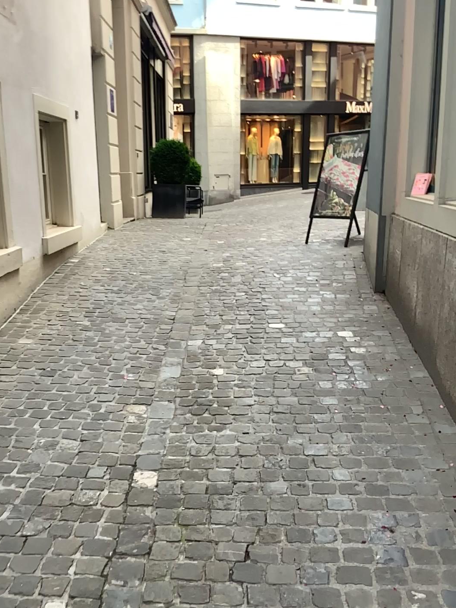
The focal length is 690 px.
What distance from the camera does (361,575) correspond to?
7.20ft

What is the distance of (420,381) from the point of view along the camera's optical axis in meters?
3.65

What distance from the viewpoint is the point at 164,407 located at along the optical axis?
3461 millimetres

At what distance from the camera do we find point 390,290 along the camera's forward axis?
502 centimetres

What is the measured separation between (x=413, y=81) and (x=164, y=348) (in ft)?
7.90

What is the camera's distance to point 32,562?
228cm

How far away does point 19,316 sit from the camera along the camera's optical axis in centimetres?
486

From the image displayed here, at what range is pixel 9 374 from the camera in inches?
151

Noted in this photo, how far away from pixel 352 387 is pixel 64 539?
69.8 inches

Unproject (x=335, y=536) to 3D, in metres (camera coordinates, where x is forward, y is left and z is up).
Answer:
(2.39, -0.38, -0.81)

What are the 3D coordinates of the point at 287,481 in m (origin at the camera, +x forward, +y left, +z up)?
(2.76, -0.24, -0.71)

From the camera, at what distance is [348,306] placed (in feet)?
16.4

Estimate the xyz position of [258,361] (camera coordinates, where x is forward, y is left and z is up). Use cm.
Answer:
(403, -18, -34)

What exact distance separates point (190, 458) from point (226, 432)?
0.28 meters

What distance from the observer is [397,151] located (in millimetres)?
4916
